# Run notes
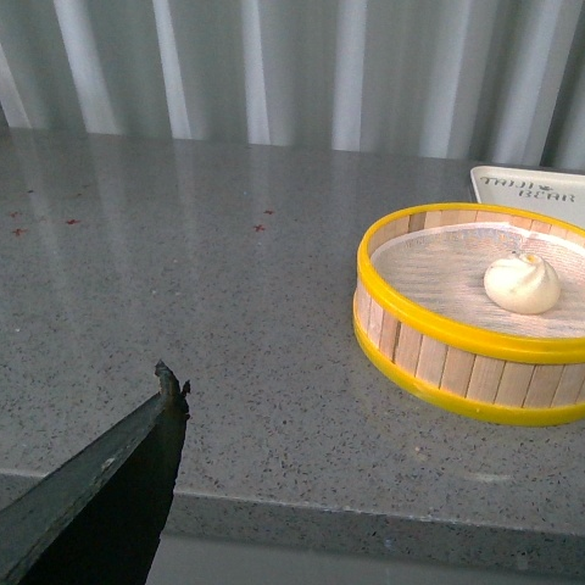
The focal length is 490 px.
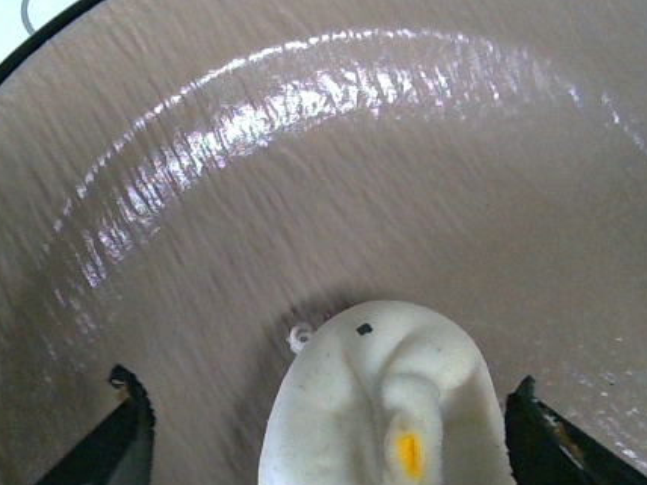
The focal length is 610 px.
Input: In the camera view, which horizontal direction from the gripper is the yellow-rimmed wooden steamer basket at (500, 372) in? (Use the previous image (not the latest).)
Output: Right.
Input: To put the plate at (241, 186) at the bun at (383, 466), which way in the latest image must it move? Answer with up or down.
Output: Down.
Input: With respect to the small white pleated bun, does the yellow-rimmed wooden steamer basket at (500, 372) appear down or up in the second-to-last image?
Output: Down.
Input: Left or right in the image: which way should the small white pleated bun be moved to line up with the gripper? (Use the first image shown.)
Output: Left.
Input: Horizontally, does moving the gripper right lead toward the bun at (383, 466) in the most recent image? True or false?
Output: True.
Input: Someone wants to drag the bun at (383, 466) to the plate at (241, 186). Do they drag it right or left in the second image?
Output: Left.
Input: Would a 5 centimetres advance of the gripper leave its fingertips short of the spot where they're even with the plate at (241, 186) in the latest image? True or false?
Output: True.
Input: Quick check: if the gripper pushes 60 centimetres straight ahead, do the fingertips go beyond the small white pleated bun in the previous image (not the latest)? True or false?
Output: True.
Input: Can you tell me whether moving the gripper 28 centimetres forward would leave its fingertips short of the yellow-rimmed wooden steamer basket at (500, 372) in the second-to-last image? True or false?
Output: False.
